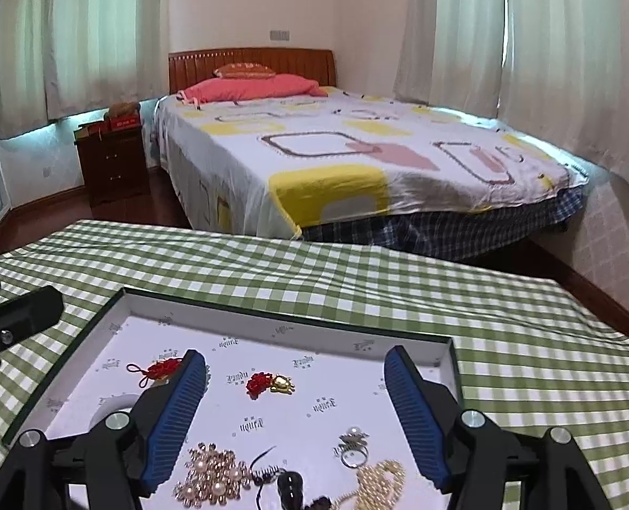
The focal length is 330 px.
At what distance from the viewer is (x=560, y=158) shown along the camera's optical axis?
3.653 feet

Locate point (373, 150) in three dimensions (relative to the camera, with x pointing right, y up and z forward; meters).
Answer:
(0.130, 0.230, 0.684)

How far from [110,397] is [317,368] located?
18.4 centimetres

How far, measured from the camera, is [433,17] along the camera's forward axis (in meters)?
1.42

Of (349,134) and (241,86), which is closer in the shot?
(349,134)

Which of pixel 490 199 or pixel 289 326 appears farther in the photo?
pixel 490 199

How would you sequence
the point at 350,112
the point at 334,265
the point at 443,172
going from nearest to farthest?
the point at 334,265 < the point at 443,172 < the point at 350,112

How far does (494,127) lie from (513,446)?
1.73 meters

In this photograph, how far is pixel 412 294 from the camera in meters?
0.40

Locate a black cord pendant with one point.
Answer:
[290, 494]

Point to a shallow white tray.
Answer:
(282, 321)

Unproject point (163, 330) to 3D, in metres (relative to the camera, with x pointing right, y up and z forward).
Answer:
(-0.149, -0.074, 0.295)

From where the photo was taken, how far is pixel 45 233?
1.47m

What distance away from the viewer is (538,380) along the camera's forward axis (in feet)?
0.83

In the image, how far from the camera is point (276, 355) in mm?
280

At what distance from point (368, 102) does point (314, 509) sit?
195.9 cm

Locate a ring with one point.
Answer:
(353, 449)

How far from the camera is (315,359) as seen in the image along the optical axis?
0.28 m

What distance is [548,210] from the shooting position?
974 mm

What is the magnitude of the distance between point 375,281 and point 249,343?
0.635ft

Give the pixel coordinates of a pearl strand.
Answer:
(379, 505)
